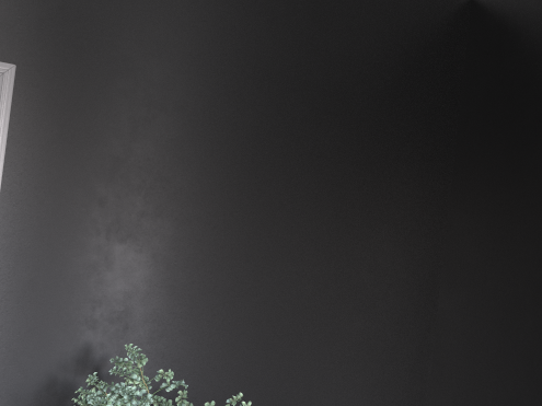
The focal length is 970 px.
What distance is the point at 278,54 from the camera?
589 centimetres

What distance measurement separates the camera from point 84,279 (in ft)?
17.6

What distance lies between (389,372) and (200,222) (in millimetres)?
1542

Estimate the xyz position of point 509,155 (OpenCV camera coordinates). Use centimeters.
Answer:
(139, -27, 577)

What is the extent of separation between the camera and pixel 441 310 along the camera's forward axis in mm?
6166

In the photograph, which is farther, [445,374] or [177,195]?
[445,374]

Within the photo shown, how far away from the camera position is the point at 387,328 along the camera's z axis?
606cm

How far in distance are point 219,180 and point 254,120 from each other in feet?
1.38

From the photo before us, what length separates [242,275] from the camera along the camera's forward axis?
5.72 m

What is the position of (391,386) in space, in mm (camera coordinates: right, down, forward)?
(754, 1152, 6048)

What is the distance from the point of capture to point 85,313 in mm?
5347

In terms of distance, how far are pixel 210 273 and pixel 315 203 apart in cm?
80

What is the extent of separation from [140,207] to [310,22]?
1.56 metres

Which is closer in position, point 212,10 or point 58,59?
point 58,59

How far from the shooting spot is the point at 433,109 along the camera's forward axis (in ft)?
20.6

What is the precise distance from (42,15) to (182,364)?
210cm

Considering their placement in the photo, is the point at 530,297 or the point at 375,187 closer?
the point at 530,297

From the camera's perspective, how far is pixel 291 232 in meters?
5.85

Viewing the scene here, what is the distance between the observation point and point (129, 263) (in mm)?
5462

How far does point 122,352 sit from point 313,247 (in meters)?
1.33

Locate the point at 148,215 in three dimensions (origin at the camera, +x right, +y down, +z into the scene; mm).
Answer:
(-700, 69, 5521)
